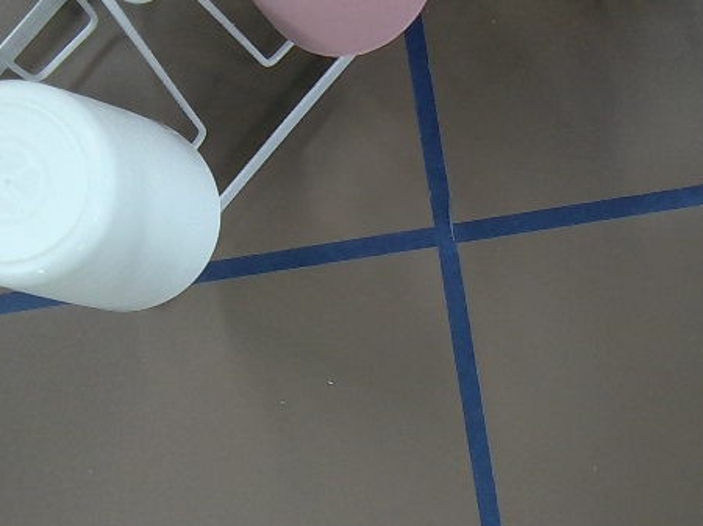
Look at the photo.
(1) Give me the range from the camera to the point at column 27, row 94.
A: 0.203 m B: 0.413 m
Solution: A
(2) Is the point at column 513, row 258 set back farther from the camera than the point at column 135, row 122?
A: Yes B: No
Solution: A
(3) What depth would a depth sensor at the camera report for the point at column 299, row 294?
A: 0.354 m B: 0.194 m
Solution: A
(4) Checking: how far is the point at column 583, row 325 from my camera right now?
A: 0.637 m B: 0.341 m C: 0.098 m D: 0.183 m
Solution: B
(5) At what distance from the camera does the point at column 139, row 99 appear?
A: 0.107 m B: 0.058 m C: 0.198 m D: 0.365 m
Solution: D
